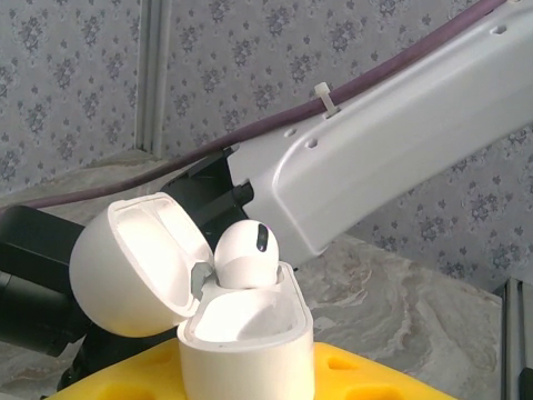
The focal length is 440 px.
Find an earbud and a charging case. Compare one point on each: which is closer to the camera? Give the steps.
Earbud: pixel (245, 255), depth ≈ 9.1 cm
Charging case: pixel (245, 382), depth ≈ 6.0 cm
Depths: 6.0 < 9.1
Answer: charging case
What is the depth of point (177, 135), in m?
0.921
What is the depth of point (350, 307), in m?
0.566
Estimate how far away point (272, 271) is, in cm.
9.2
